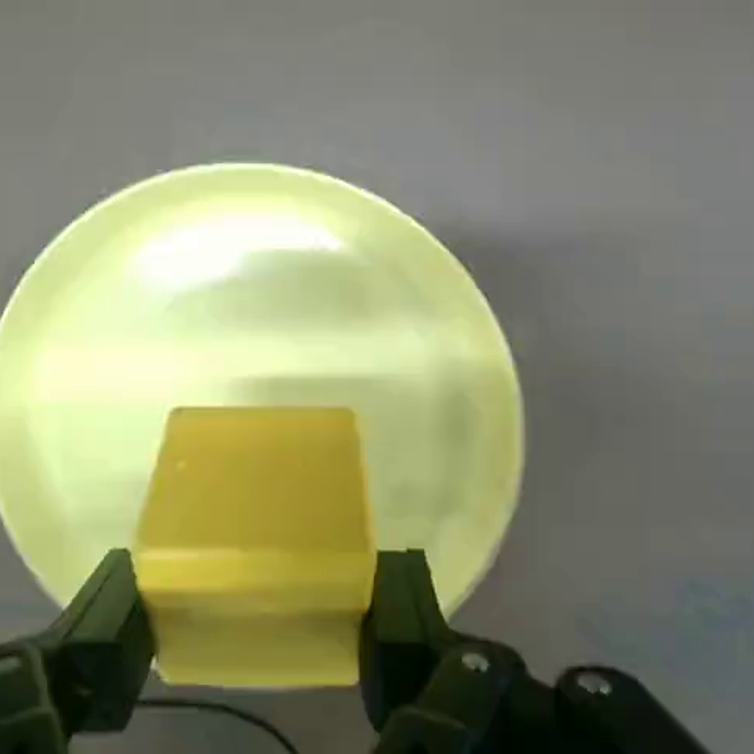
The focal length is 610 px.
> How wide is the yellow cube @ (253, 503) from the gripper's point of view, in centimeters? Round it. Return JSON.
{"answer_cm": 5}
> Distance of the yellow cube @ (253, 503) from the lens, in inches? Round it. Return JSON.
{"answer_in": 5}
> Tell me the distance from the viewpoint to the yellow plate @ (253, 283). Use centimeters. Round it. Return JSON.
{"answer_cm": 21}
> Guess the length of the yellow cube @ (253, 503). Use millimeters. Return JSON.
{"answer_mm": 65}
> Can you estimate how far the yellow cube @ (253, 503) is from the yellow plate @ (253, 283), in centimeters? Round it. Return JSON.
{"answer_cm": 10}
